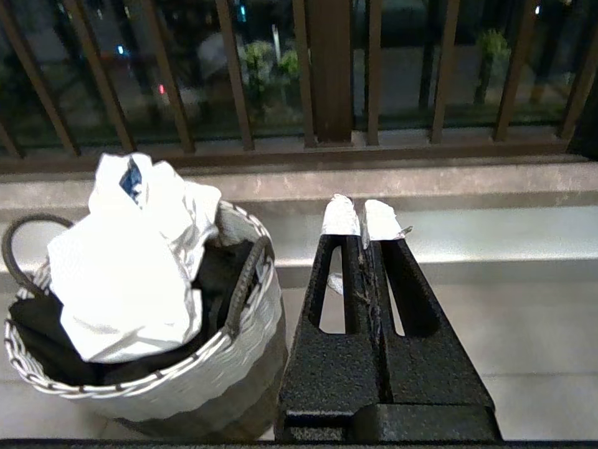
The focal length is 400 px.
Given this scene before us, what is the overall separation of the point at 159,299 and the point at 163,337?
0.046m

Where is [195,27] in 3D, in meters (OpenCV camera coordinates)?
(-0.175, -0.338, 0.714)

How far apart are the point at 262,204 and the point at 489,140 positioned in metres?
0.452

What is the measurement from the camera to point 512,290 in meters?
0.867

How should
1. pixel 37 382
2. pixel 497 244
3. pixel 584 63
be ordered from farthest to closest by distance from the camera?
1. pixel 497 244
2. pixel 584 63
3. pixel 37 382

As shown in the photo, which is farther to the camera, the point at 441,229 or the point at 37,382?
the point at 441,229

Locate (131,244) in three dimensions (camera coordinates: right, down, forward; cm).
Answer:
(-20.3, 2.4, 51.3)

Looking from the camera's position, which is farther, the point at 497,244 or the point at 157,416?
the point at 497,244

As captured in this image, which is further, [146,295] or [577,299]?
[577,299]

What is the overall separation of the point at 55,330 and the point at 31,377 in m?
0.065

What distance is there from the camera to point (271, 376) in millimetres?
645

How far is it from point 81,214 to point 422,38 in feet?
2.409

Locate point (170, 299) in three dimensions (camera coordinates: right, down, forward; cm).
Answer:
(-14.8, 8.7, 48.5)

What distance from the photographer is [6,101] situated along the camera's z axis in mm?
834

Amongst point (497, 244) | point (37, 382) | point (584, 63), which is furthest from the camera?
point (497, 244)

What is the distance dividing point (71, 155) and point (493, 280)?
948 mm

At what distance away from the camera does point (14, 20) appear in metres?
0.723

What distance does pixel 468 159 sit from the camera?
0.775 metres

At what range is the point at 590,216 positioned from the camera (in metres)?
0.774

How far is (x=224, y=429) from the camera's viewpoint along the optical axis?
2.034 feet

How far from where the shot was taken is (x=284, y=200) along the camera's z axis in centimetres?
78.5

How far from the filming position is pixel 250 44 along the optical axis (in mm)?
724

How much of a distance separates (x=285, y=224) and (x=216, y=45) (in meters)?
0.359
